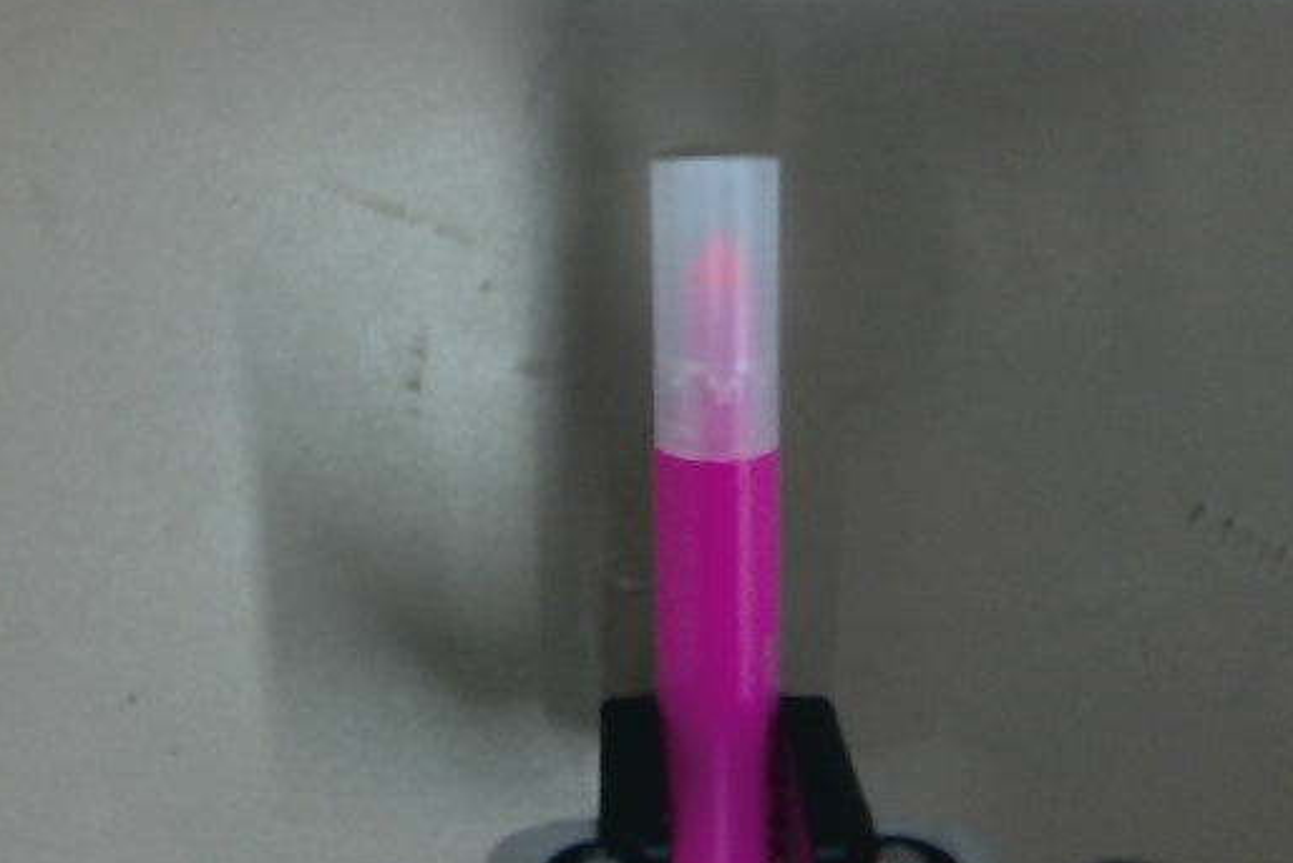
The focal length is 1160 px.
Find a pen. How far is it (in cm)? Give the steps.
Location: (715, 222)
Edge pixels: (657, 554), (778, 554)
Size in pixels = 778 - 657 = 121 px
True size ≈ 1.5 cm
Distance = focal length * true size / size in pixels = 1160 * 1.5 / 121 = 14.4 cm
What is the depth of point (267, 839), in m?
0.163
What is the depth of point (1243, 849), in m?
0.162
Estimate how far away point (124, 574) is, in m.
0.159
